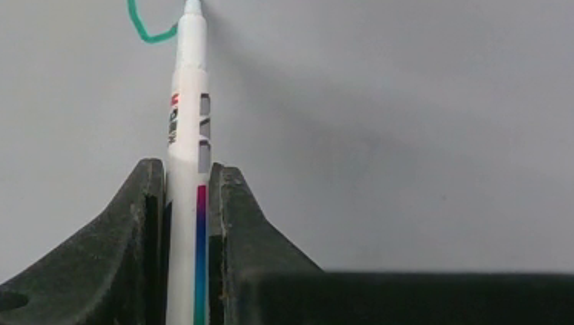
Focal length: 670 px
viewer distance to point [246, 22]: 192 mm
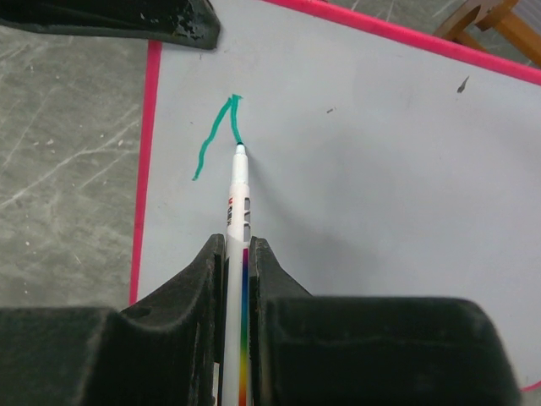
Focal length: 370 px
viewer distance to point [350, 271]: 263 mm
